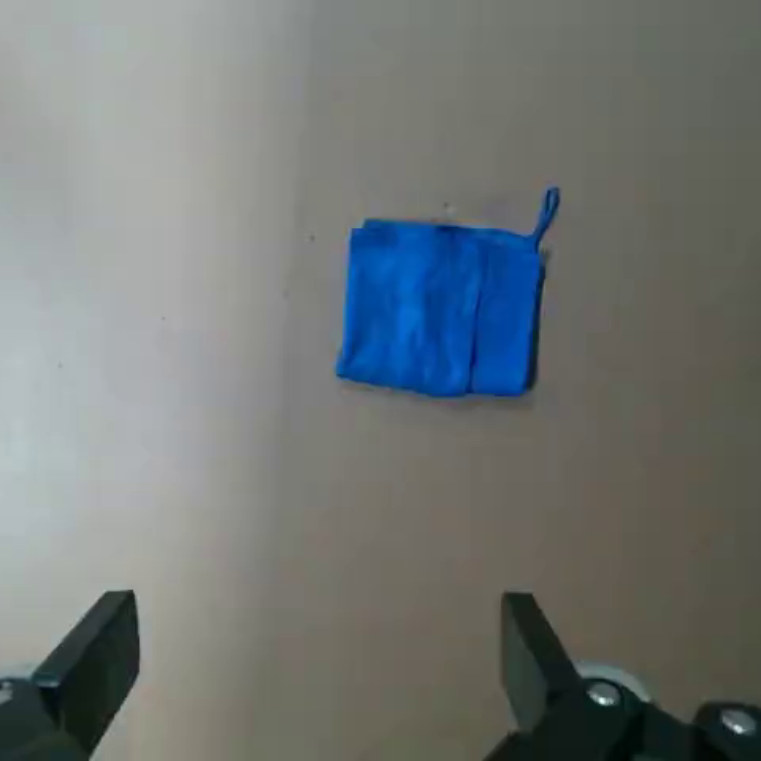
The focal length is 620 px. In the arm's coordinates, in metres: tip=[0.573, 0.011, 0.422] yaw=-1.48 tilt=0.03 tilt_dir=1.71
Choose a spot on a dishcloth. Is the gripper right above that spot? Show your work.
Dishcloth: pixel (443, 306)
Going straight down, the gripper lands at: (361, 389)
Error right in the picture ≈ 0.074 m
Error up in the picture ≈ 0.076 m
Picture right, in the arm's axes = (cos(yaw), sin(yaw)) = (cos(-1.48), sin(-1.48)) = (0.091, -0.996)
Picture up, in the arm's axes = (-sin(yaw), cos(yaw)) = (0.996, 0.091)
Move = error right × picture right + error up × picture up = 0.074 × (0.091, -0.996) + 0.076 × (0.996, 0.091) = (0.082, -0.067) m
New position = tip + move = (0.573, 0.011) + (0.082, -0.067) = (0.655, -0.056) m
Length of the move = √(0.082² + (-0.067)²) = 0.106 m
Lined up (within 0.02 m)? 0.106 ≥ 0.02, so no
